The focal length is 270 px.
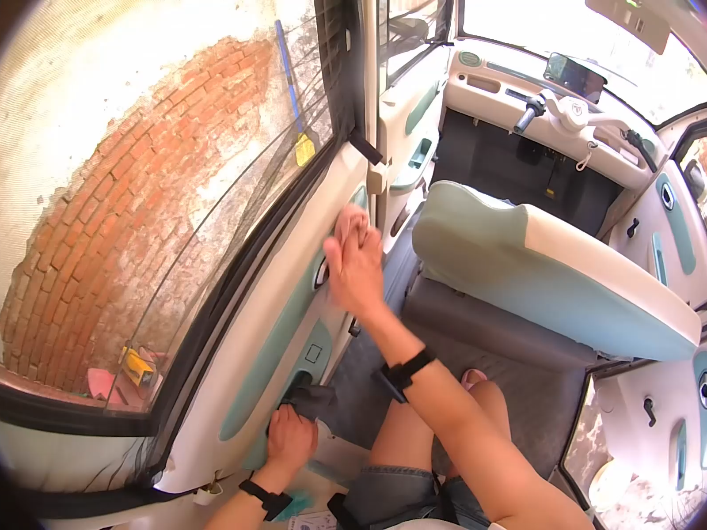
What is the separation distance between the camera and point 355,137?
0.391 metres

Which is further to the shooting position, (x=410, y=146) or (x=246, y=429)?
(x=410, y=146)

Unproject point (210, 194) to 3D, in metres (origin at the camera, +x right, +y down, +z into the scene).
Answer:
(-0.751, -0.363, 1.251)

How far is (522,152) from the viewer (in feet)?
3.817

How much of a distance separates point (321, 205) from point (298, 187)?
1.59 inches

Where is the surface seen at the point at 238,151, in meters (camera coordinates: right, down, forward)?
(-0.630, -0.612, 1.300)

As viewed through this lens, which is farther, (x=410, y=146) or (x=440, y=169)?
(x=440, y=169)

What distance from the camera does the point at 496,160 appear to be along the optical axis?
1.184 meters

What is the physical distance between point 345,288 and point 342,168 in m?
0.177

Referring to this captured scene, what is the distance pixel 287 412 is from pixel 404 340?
25.3 cm

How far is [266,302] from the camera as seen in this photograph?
0.313 metres

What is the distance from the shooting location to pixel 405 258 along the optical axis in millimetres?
1115

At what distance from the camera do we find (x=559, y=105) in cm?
61.2

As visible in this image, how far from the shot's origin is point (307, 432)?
0.400m

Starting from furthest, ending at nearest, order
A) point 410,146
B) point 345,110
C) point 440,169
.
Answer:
point 440,169 → point 410,146 → point 345,110

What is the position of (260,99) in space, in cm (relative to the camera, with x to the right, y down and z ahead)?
(-51.4, -89.4, 122.2)

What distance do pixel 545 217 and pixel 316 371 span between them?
0.443 meters

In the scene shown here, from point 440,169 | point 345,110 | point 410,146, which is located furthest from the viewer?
point 440,169

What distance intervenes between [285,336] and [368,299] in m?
0.139

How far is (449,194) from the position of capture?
1.215 feet

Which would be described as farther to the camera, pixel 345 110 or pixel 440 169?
pixel 440 169

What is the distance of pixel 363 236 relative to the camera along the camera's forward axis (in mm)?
425

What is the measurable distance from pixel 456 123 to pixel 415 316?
0.891m
